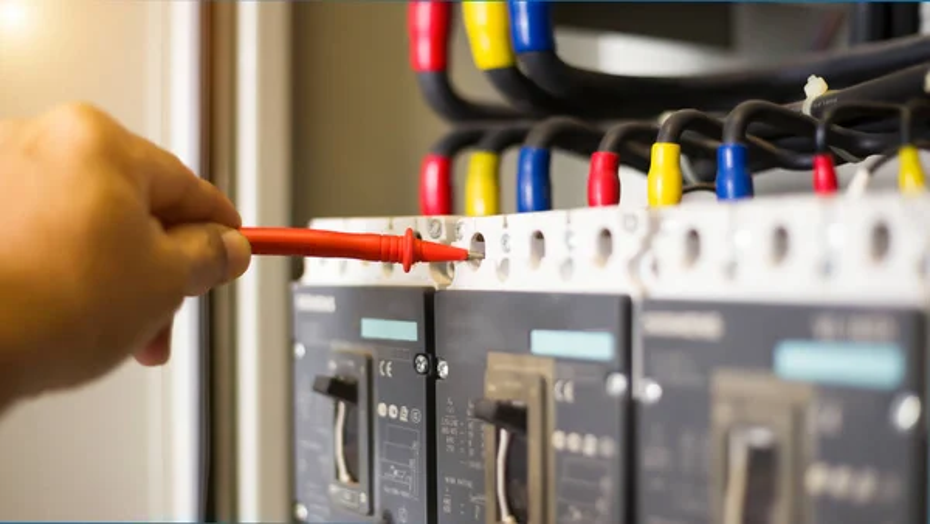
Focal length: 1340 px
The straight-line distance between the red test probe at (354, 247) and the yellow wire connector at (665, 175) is 6 inches.
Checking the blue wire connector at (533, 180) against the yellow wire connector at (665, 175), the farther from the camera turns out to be the blue wire connector.
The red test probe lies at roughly 26 inches from the camera.
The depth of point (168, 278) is 23 inches.
